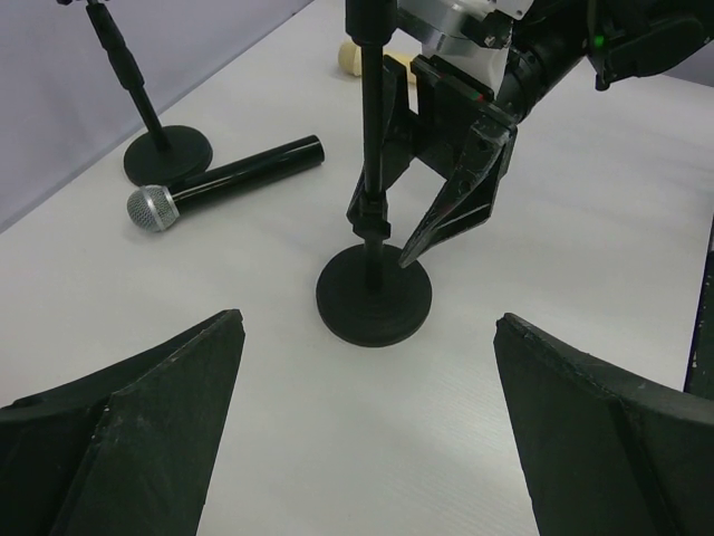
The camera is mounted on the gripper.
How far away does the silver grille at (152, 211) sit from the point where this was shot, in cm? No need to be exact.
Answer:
46 cm
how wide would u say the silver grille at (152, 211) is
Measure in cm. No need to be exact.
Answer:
5 cm
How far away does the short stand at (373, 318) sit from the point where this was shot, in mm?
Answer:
412 mm
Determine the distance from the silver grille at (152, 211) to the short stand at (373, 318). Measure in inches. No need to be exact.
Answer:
10 in
